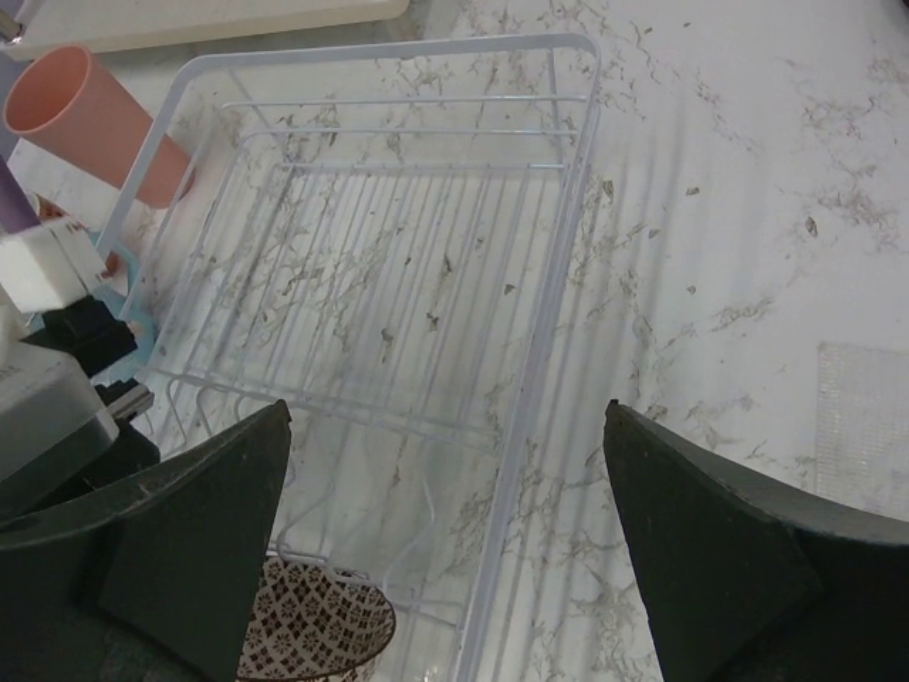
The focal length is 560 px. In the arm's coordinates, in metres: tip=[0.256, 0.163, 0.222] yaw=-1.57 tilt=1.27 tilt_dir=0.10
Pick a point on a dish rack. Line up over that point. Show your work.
Dish rack: pixel (358, 266)
Going straight down, the gripper lands at: (559, 502)
Gap right in the image ~ -0.141 m
Gap up in the image ~ 0.184 m
Image right, in the arm's axes = (cos(yaw), sin(yaw)) = (cos(-1.57), sin(-1.57)) = (0.001, -1.000)
Image up, in the arm's axes = (-sin(yaw), cos(yaw)) = (1.000, 0.001)
Move = gap right * image right + gap up * image up = -0.141 * (0.001, -1.000) + 0.184 * (1.000, 0.001) = (0.184, 0.141) m
Goal = tip + move = (0.256, 0.163) + (0.184, 0.141) = (0.440, 0.304) m
Length of the move = sqrt(0.184**2 + 0.141**2) = 0.232 m
Lined up to begin with (within 0.02 m)? 0.232 >= 0.02, so no
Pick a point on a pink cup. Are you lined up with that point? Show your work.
Pink cup: pixel (64, 120)
Going straight down, the gripper lands at: (559, 502)
Gap right in the image ~ -0.327 m
Gap up in the image ~ 0.276 m
Image right, in the arm's axes = (cos(yaw), sin(yaw)) = (cos(-1.57), sin(-1.57)) = (0.001, -1.000)
Image up, in the arm's axes = (-sin(yaw), cos(yaw)) = (1.000, 0.001)
Move = gap right * image right + gap up * image up = -0.327 * (0.001, -1.000) + 0.276 * (1.000, 0.001) = (0.276, 0.327) m
Goal = tip + move = (0.256, 0.163) + (0.276, 0.327) = (0.532, 0.490) m
Length of the move = sqrt(0.276**2 + 0.327**2) = 0.428 m
Lined up (within 0.02 m)? 0.428 >= 0.02, so no
